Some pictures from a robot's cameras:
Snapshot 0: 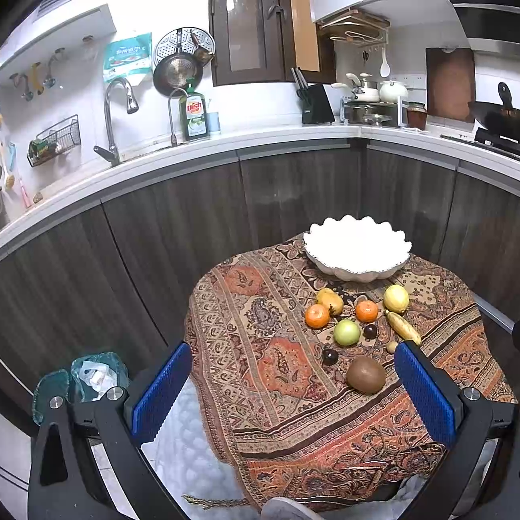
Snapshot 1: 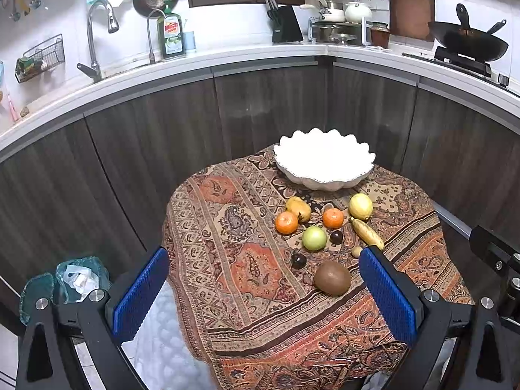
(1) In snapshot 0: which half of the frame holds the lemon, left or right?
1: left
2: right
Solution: 2: right
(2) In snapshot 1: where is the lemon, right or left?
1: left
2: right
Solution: 2: right
